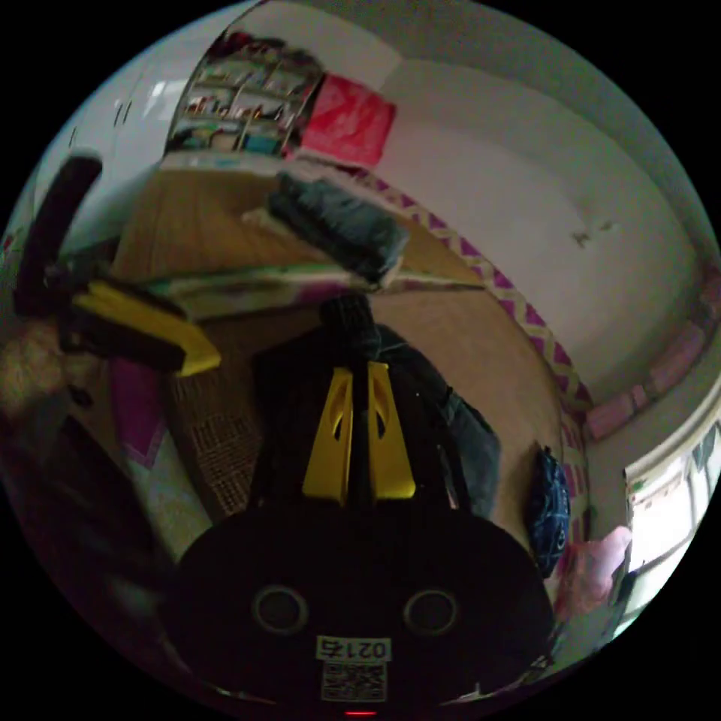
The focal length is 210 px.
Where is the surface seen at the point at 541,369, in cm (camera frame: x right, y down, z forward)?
(175.4, 4.8, 153.3)

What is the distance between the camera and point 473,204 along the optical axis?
6.236ft

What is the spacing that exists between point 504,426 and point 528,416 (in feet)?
1.163

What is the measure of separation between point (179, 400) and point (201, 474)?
135 mm

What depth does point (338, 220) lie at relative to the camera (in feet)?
2.001

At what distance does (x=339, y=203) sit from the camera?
65.5 cm

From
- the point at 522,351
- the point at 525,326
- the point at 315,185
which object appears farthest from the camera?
the point at 525,326

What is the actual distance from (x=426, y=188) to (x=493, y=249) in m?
1.248

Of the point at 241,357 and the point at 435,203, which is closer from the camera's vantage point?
the point at 241,357

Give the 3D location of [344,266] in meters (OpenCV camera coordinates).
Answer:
(-0.035, -0.331, 0.672)

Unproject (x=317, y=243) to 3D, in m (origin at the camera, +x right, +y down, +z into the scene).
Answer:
(-0.130, -0.419, 0.662)

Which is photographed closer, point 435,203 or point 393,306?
point 393,306

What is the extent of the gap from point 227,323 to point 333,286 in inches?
13.95

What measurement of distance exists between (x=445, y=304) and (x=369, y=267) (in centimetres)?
58.4

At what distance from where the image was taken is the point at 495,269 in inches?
79.86

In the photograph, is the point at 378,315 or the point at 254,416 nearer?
the point at 254,416

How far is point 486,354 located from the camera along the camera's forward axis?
95.4 cm

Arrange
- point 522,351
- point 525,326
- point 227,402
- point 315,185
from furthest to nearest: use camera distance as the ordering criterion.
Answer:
point 525,326
point 522,351
point 315,185
point 227,402

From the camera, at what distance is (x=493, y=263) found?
2019 millimetres

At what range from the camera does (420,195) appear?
2.301m

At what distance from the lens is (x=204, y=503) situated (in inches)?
9.53

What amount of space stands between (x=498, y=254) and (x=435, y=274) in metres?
1.512

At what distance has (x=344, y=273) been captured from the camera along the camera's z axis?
0.683 metres
